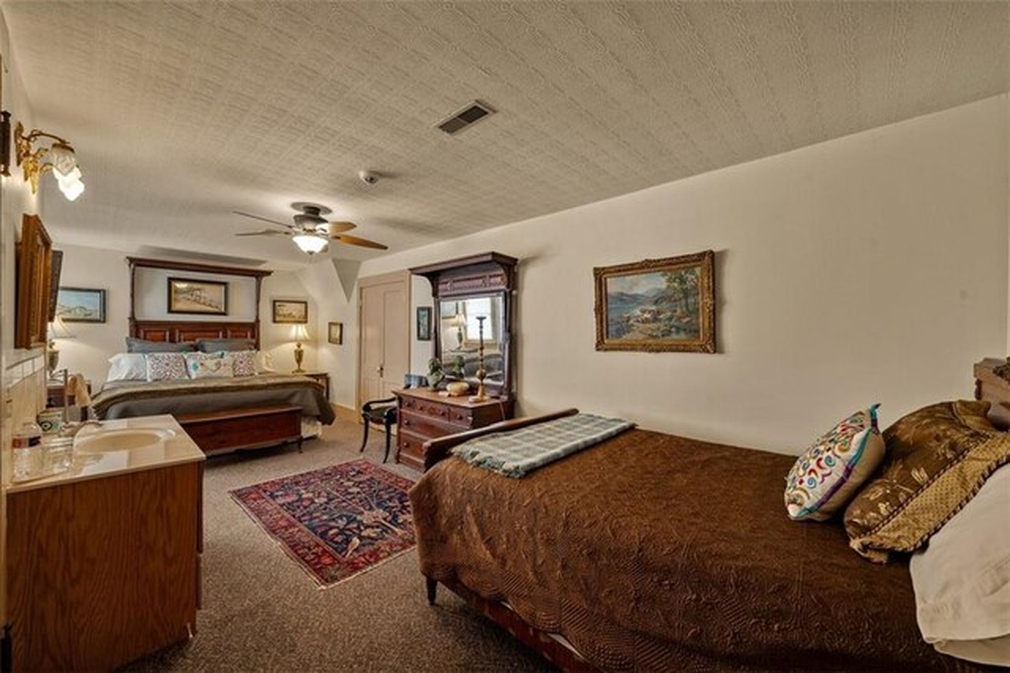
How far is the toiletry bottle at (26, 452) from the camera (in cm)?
155.9
